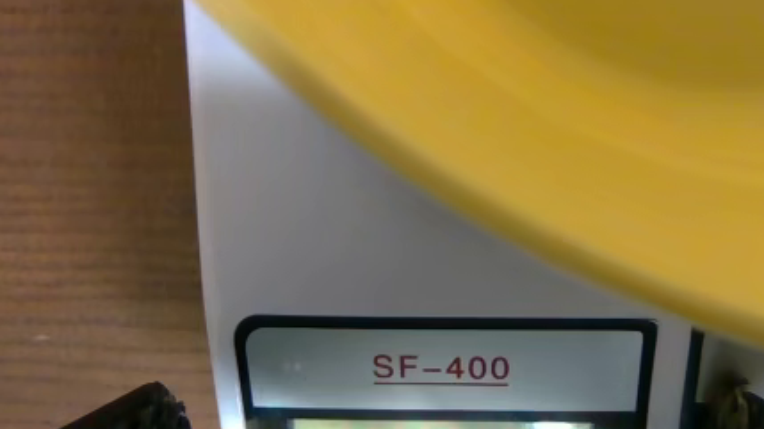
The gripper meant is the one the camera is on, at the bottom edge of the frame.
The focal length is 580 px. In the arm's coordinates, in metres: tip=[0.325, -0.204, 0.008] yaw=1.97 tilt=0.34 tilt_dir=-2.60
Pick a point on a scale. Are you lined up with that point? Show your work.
Scale: at (458, 396)
Where the gripper would land: (446, 423)
Gap right in the picture ≈ 0.001 m
Gap up in the picture ≈ 0.006 m
Picture right, in the arm's axes = (cos(yaw), sin(yaw)) = (cos(1.97), sin(1.97)) = (-0.389, 0.921)
Picture up, in the arm's axes = (-sin(yaw), cos(yaw)) = (-0.921, -0.389)
Move = gap right · picture right + gap up · picture up = 0.001 · (-0.389, 0.921) + 0.006 · (-0.921, -0.389) = (-0.006, -0.001) m
Target = tip + move = (0.325, -0.204) + (-0.006, -0.001) = (0.319, -0.205) m
Length of the move = √((-0.006)² + (-0.001)²) = 0.006 m
Lined up (within 0.02 m)? 0.006 < 0.02, so yes
